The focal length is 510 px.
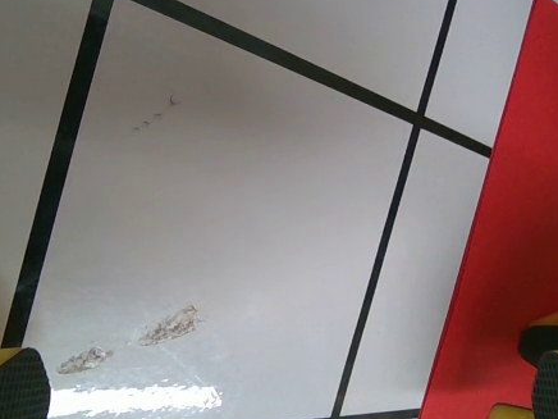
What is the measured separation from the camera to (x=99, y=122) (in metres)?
0.10

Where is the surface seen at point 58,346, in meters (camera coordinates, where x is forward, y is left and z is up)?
(0.109, 0.047, -0.029)

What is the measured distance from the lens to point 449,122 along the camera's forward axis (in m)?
0.17

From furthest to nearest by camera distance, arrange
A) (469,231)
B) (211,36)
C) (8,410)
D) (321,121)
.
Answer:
1. (469,231)
2. (321,121)
3. (211,36)
4. (8,410)

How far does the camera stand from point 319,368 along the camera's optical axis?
156mm

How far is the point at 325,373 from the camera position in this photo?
0.16m

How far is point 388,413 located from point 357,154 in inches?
3.77

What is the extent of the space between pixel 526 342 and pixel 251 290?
0.502ft

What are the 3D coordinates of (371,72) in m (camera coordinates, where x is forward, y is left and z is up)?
(0.143, -0.026, 0.039)

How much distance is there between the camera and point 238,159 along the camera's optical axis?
0.12 metres

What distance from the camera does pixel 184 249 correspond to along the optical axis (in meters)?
0.12

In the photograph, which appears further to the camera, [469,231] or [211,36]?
[469,231]

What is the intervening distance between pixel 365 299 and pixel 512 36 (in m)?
0.11

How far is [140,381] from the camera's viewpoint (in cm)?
12.2

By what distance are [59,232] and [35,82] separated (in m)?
0.03

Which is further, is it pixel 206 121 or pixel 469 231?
pixel 469 231

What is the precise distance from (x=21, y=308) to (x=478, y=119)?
0.495ft

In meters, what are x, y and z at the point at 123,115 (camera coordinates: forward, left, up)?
(0.106, 0.033, 0.020)

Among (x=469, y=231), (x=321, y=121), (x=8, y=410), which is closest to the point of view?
(x=8, y=410)

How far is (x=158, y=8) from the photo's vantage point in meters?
0.10

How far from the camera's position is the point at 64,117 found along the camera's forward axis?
0.10m

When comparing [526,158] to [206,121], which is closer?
[206,121]
